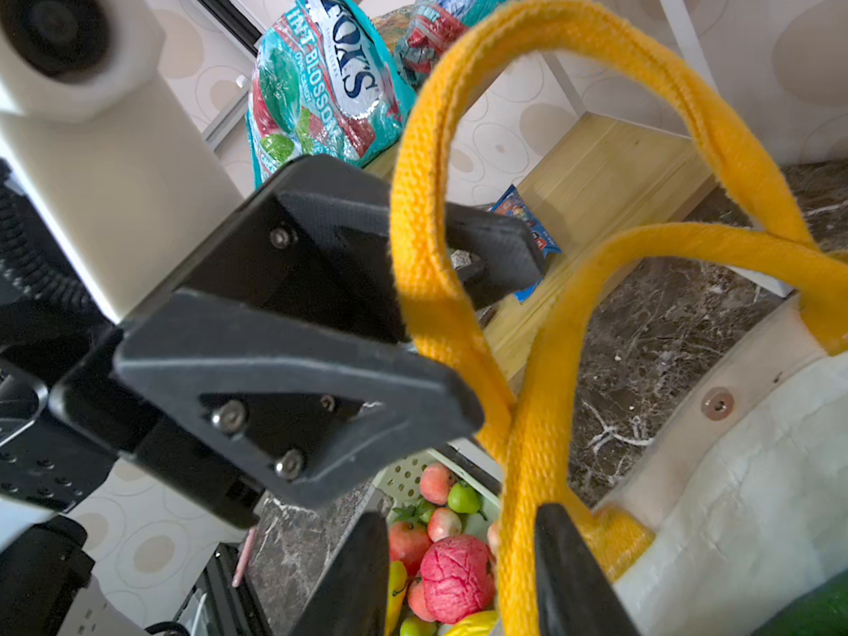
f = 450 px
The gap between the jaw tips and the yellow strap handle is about 11.0cm.
